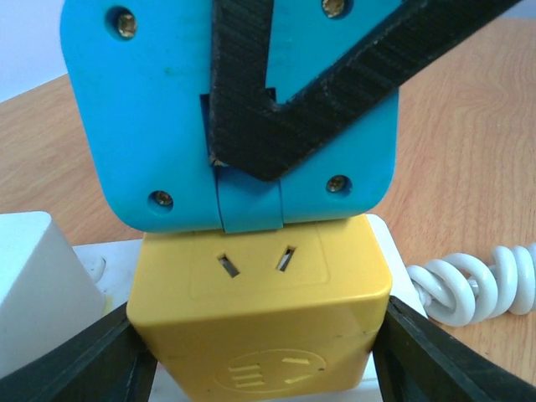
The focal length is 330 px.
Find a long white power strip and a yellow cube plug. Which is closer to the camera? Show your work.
Long white power strip: at (110, 263), depth: about 15.4 cm
Yellow cube plug: at (260, 316), depth: about 6.8 cm
Depths: 6.8 < 15.4
Answer: yellow cube plug
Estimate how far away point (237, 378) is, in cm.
9.0
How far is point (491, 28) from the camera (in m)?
0.42
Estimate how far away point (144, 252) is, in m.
0.08
